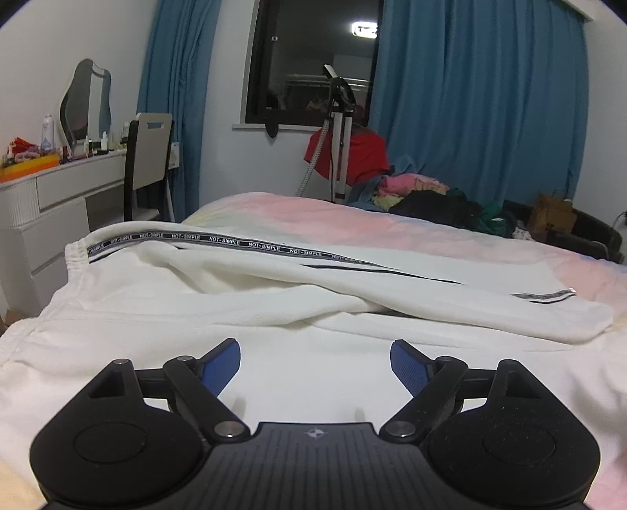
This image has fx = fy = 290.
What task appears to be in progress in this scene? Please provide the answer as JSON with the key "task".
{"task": "folding or arranging a white garment on a bed"}
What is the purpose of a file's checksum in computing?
A checksum is used to verify that a file has not been altered or corrupted.
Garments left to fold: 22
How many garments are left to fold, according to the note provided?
There are 22 garments left to fold.
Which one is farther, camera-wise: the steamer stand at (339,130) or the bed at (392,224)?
the steamer stand
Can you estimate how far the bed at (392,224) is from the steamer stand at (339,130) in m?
0.69 m
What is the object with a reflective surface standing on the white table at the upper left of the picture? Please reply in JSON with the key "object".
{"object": "mirror"}
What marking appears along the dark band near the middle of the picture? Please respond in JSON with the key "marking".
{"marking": "repeated white lettering reading NOT-SIMPLE"}
